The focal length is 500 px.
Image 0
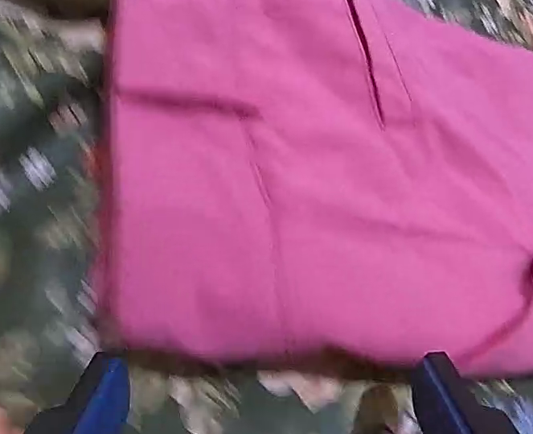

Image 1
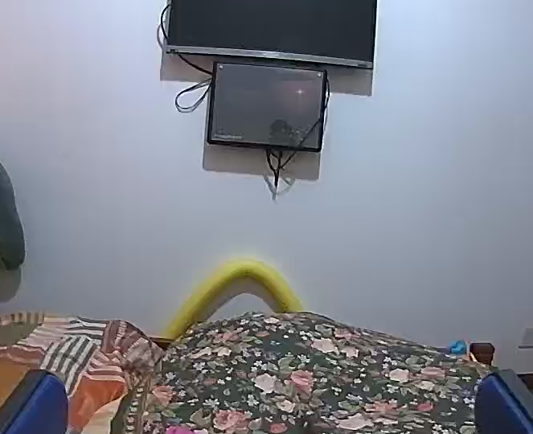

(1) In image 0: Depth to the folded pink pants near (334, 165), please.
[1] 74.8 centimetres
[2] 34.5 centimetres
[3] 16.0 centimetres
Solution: 3
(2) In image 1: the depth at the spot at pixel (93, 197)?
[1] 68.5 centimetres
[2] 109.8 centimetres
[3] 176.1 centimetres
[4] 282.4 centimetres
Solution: 3
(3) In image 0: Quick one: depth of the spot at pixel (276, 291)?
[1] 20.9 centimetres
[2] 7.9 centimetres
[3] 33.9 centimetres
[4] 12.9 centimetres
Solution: 4
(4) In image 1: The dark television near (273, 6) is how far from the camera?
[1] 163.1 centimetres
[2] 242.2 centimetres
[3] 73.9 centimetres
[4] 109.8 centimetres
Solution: 1
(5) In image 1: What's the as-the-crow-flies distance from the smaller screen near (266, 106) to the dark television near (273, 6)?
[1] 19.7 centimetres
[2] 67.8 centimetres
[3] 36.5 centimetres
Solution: 3
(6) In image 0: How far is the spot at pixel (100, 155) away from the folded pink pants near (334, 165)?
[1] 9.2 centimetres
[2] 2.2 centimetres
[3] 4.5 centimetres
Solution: 1
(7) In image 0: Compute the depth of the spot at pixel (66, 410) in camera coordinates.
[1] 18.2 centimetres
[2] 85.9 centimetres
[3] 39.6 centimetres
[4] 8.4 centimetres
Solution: 4
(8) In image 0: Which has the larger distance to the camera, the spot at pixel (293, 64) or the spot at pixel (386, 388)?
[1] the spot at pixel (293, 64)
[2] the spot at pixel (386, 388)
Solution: 1
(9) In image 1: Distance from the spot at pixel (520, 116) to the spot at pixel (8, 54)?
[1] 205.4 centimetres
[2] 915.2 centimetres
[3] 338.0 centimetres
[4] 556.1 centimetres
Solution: 1
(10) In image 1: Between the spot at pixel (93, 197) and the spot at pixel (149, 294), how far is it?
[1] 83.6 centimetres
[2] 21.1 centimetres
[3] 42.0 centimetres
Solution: 3
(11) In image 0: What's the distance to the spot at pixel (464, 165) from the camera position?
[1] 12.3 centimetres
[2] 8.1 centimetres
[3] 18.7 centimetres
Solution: 3
